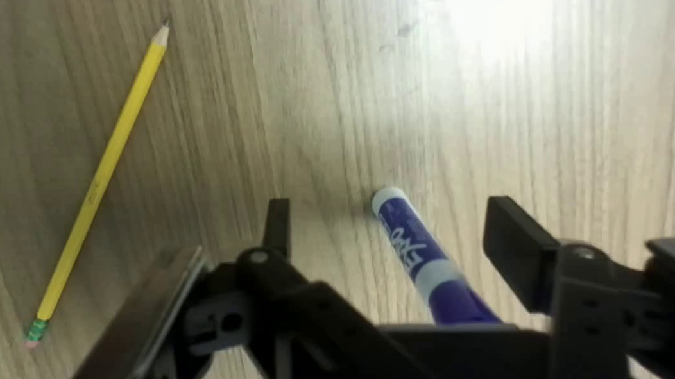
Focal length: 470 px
Q1. Please report the distance between the lens and the spot at pixel (117, 75). Reply in plain English.
A1. The range from the camera to the spot at pixel (117, 75) is 215 millimetres.

Q2. Locate the marker with one point.
A2. (413, 247)

Q3. How long would a straight line from the spot at pixel (33, 220) to the spot at pixel (140, 32) be? Reply in plain English.
A3. The straight-line distance between the spot at pixel (33, 220) and the spot at pixel (140, 32) is 113 millimetres.

